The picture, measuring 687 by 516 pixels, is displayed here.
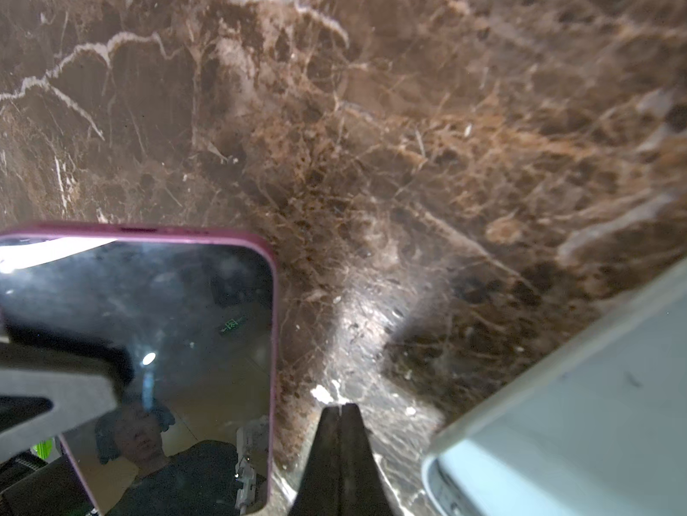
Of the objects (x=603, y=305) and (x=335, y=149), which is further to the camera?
(x=335, y=149)

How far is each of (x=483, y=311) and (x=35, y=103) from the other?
1.165 ft

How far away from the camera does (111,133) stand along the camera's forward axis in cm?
18.0

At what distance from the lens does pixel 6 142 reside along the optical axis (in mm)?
289

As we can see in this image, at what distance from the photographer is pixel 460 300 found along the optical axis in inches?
3.56

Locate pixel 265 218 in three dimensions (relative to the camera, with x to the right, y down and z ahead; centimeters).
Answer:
(-3.4, -1.6, 12.6)

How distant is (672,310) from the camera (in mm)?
66

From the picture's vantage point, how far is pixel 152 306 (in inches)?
3.20

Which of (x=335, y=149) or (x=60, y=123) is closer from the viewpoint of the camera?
(x=335, y=149)

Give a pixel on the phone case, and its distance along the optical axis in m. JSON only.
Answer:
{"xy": [598, 425], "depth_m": 0.078}

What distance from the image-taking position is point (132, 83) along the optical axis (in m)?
0.158

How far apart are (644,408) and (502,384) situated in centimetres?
3.1

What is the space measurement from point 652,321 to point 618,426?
2.8 centimetres

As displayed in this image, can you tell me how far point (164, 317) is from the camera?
0.084 m

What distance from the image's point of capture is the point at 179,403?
9.9 centimetres

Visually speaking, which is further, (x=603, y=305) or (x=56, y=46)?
(x=56, y=46)

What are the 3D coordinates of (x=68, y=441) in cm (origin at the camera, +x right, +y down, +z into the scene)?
(-9.3, 5.8, 9.7)
